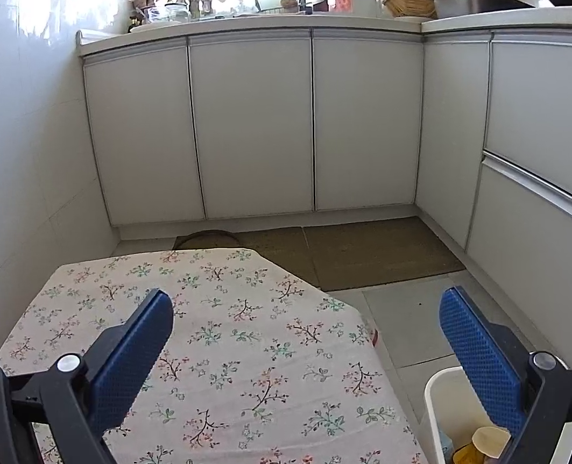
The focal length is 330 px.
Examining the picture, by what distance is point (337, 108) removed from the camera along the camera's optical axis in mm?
1045

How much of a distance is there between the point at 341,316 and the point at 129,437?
349mm

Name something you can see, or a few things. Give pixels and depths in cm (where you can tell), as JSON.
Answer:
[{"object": "white trash bin", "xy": [437, 399]}, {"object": "brown mat", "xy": [367, 246], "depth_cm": 114.2}]

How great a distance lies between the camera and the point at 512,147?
0.635 m

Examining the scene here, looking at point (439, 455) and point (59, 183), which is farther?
point (59, 183)

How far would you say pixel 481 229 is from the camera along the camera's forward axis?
807mm

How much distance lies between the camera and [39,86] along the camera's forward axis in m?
0.671

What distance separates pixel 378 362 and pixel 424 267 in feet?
2.238

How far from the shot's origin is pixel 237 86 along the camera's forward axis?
0.985m

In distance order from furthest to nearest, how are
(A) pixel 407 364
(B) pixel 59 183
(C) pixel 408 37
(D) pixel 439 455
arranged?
(C) pixel 408 37
(B) pixel 59 183
(A) pixel 407 364
(D) pixel 439 455

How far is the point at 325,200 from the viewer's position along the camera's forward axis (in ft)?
3.960

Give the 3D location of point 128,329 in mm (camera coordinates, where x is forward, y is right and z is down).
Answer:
(86, -46, 29)

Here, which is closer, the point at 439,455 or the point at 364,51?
the point at 439,455

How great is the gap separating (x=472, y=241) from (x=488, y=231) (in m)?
0.085

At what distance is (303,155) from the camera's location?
111.4 centimetres

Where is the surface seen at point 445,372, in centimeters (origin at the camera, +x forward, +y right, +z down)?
(36.5, 20.0, 18.6)

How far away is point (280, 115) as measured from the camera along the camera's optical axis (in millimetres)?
1043

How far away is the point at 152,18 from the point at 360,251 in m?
1.235
